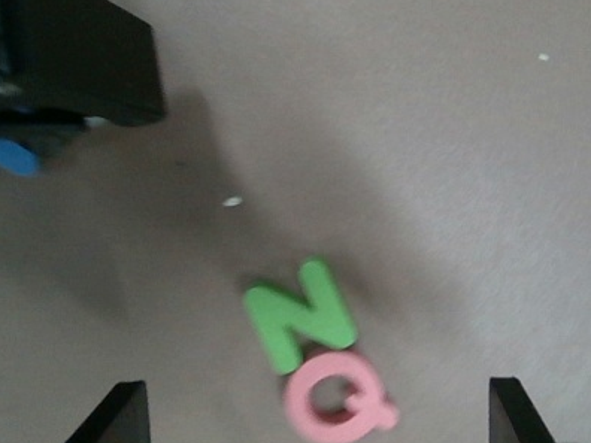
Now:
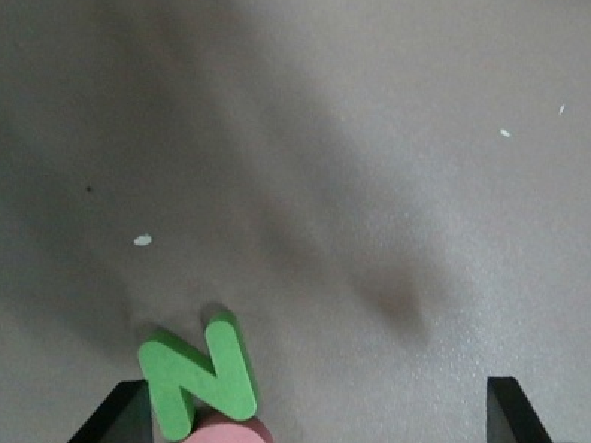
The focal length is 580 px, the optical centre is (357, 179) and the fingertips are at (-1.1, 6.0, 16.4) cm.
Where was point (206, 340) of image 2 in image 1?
[300, 281]
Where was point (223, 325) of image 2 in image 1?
[313, 268]
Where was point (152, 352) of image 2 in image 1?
[256, 298]
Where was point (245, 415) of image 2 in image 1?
[346, 344]
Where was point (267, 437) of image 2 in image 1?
[369, 362]
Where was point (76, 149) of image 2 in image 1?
[163, 130]
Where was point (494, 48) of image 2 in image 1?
out of view
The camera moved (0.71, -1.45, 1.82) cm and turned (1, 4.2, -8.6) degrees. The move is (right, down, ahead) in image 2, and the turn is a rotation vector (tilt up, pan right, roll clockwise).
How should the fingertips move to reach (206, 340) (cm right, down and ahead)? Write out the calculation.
Match in image 1: (300, 281)
Lens distortion: small
Without the rotation = (300, 281) rotated by (-1, -4.2, 8.6) degrees = (241, 280)
Disparity in y = 280 − 340 = -60 px
Pixels from centre = 280 − 179 = 101 px
Depth = (focal length × move down − pixels from centre × move ahead) / disparity = (580 × (-1.45) − 101 × 1.82) / (-60) = (-841 − 183.82) / (-60) = -1024.82 / (-60) = 17.1 cm
Right of the camera = (x − centre x) × depth / focal length = (206 − 357) × 17.1 / 580 = -4.5 cm
Down from the camera = (y − centre y) × depth / focal length = (340 − 179) × 17.1 / 580 = 4.7 cm
From the fingertips = (right, down, depth) − fingertips = (-4.5, 4.7, 17.1) − (-1.1, 6.0, 16.4) = (-3.4, -1.3, 0.7) cm
Between the fingers? maybe
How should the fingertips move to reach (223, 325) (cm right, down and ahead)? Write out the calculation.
Match in image 1: (313, 268)
Lens distortion: small
Without the rotation = (313, 268) rotated by (-1, -4.2, 8.6) degrees = (256, 268)
Disparity in y = 268 − 325 = -57 px
Pixels from centre = 268 − 179 = 89 px
Depth = (focal length × move down − pixels from centre × move ahead) / disparity = (580 × (-1.45) − 89 × 1.82) / (-57) = (-841 − 161.98) / (-57) = -1002.98 / (-57) = 17.6 cm
Right of the camera = (x − centre x) × depth / focal length = (223 − 357) × 17.6 / 580 = -4.1 cm
Down from the camera = (y − centre y) × depth / focal length = (325 − 179) × 17.6 / 580 = 4.4 cm
From the fingertips = (right, down, depth) − fingertips = (-4.1, 4.4, 17.6) − (-1.1, 6.0, 16.4) = (-3.0, -1.6, 1.2) cm
Between the fingers? maybe
